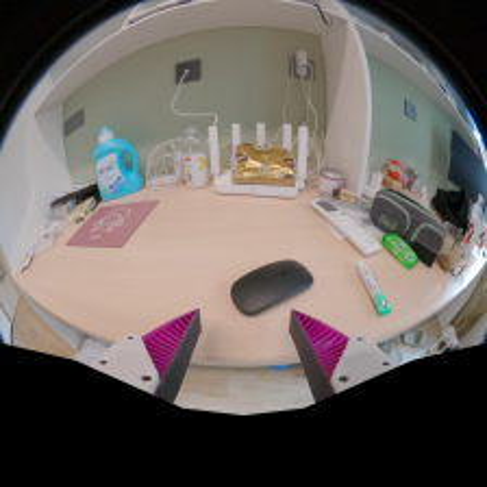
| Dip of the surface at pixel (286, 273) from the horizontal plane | 7° |
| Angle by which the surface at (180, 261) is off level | 0° |
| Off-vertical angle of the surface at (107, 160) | 4° |
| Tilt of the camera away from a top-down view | 52° |
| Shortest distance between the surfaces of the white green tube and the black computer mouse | 8 centimeters |
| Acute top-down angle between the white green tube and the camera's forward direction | 4° |
